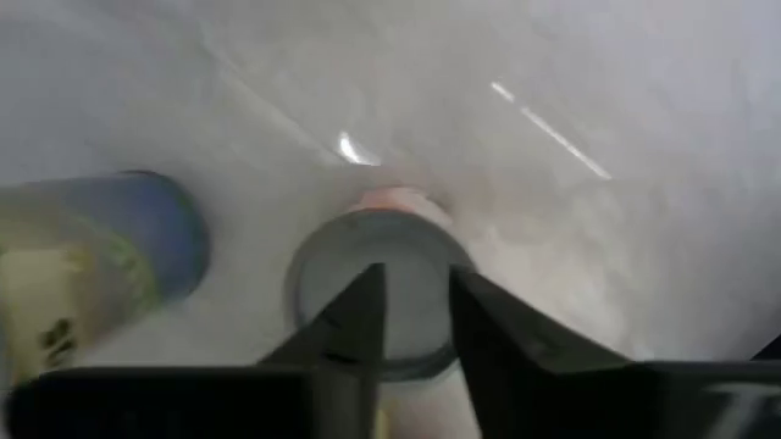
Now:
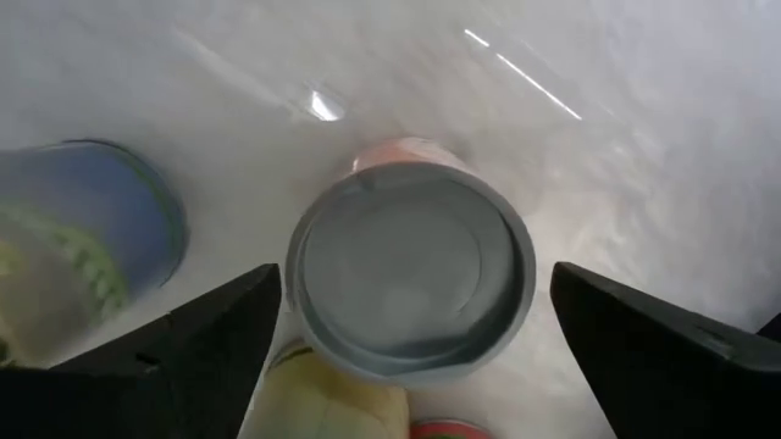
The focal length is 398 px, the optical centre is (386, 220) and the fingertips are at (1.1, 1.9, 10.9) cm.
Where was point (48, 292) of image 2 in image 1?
[102, 287]
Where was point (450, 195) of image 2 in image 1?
[423, 237]
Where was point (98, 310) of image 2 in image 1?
[134, 309]
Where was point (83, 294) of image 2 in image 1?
[124, 293]
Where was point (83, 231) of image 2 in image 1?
[133, 242]
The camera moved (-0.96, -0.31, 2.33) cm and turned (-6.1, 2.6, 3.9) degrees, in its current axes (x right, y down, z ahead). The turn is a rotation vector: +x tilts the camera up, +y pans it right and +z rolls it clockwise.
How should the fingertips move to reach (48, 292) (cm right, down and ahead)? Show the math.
In image 1: (102, 287)
Lens distortion: small
With the camera's turn undone = (102, 287) rotated by (6.1, -2.6, -3.9) degrees = (82, 266)
Parallax in x = 82 - 48 = 34 px
Pixels from centre = 82 - 386 = -304 px
Depth = (focal length * move right - pixels from centre * move ahead) / parallax = (398 * (-0.96) - (-304) * 2.33) / 34 = (-382.08 - (-708.32)) / 34 = 326.24 / 34 = 9.6 cm
Right of the camera ~ -8.3 cm
Down from the camera ~ 1.8 cm
Offset = (right, down, depth) - fingertips = (-8.3, 1.8, 9.6) - (1.1, 1.9, 10.9) = (-9.4, -0.1, -1.3) cm
Between the fingers? no
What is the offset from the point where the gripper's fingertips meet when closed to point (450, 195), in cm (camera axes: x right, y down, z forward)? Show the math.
In image 1: (423, 237)
Lens distortion: small
With the camera's turn undone = (423, 237) rotated by (6.1, -2.6, -3.9) degrees = (405, 193)
Parallax in x = 405 - 450 = -45 px
Pixels from centre = 405 - 386 = 19 px
Depth = (focal length * move right - pixels from centre * move ahead) / parallax = (398 * (-0.96) - 19 * 2.33) / (-45) = (-382.08 - 44.27) / (-45) = -426.35 / (-45) = 9.5 cm
Right of the camera = (x - centre x) * depth / focal length = (450 - 386) * 9.5 / 398 = 1.5 cm
Down from the camera = (y - centre y) * depth / focal length = (195 - 220) * 9.5 / 398 = -0.6 cm
Offset = (right, down, depth) - fingertips = (1.5, -0.6, 9.5) - (1.1, 1.9, 10.9) = (0.4, -2.5, -1.4) cm
Between the fingers? no
